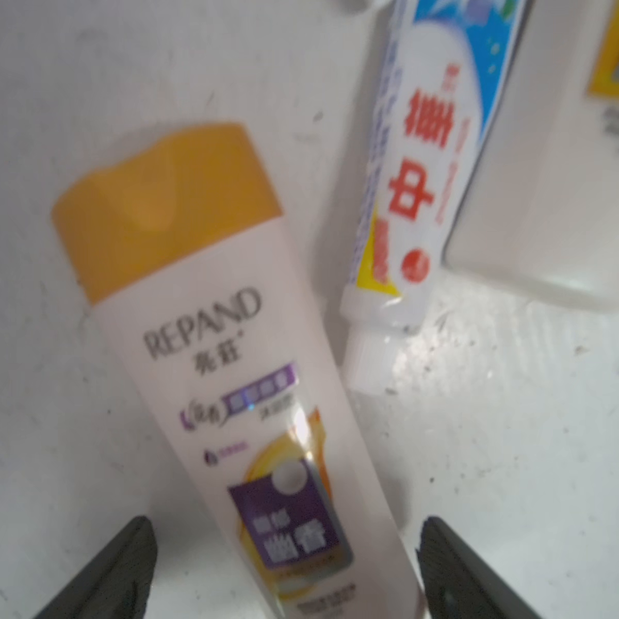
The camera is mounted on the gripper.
tool tip to the toothpaste tube at pixel (414,188) along axis - 14 mm.
EE-frame vertical error the toothpaste tube at pixel (414,188) - 81 mm up.
the toothpaste tube at pixel (414,188) left-right offset - 29 mm to the right.
